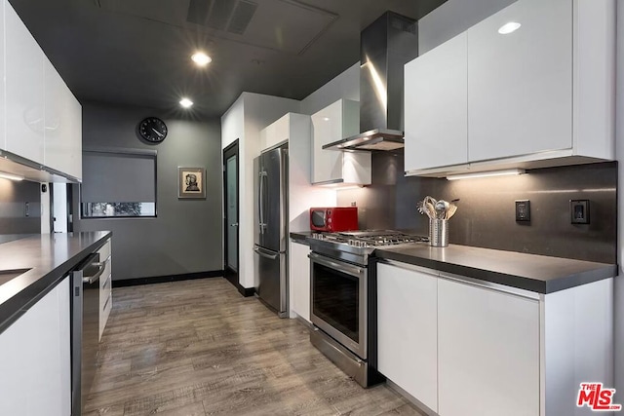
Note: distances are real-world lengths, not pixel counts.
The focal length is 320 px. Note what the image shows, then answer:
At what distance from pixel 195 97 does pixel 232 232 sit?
1.93 meters

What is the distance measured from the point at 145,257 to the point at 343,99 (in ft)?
12.3

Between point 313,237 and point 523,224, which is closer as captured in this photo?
point 523,224

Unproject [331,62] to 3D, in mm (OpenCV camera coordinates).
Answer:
(192, -1464, 3260)

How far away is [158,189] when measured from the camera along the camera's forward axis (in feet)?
16.0

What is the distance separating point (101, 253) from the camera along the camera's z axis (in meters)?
2.56

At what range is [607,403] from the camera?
142 cm

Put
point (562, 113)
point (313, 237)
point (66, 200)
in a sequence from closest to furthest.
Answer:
point (562, 113)
point (313, 237)
point (66, 200)

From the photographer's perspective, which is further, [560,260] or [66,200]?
[66,200]

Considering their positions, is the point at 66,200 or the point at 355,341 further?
the point at 66,200

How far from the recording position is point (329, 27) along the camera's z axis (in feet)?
8.60

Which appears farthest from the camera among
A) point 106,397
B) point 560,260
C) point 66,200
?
point 66,200

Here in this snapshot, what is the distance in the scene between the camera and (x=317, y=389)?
2.06 metres

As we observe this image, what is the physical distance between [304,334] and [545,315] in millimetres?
2131

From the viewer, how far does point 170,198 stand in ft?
16.3

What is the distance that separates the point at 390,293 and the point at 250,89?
10.2ft

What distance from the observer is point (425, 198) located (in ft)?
7.48

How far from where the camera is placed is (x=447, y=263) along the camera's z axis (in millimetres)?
1537

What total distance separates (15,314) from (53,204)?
3870 mm

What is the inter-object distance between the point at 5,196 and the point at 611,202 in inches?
149

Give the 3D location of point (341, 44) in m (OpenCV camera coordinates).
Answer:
(0.27, -1.47, 2.89)

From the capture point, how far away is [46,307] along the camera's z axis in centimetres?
122

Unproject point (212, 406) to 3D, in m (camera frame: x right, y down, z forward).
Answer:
(-0.59, 1.16, 1.89)
